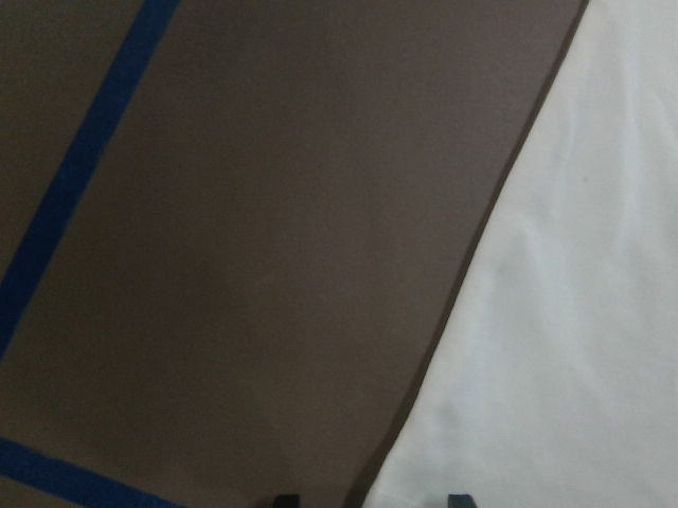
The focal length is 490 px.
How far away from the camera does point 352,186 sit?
17.1cm

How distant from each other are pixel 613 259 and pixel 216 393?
15.2 centimetres

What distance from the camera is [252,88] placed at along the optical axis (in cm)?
16.9

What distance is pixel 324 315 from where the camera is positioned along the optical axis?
0.165 meters

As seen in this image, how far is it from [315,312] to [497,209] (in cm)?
7.5

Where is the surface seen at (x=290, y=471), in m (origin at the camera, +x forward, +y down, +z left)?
(0.160, 0.070, 0.016)

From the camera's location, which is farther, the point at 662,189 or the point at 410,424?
the point at 662,189

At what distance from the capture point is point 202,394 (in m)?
0.158

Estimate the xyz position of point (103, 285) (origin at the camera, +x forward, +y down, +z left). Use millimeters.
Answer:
(157, 9, 75)

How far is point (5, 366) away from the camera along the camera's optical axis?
0.494 ft

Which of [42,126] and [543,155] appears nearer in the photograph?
[42,126]

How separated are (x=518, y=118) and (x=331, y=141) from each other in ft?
0.231

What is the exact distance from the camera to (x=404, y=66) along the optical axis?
6.98 inches

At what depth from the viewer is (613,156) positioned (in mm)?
188

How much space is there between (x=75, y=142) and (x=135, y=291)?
0.171ft

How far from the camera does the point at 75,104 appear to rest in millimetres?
160

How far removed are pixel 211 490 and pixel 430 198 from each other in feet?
0.397

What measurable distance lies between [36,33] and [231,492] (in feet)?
0.530

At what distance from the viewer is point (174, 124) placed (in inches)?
6.46

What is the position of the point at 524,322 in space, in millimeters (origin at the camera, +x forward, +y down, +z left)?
(178, 24, -67)
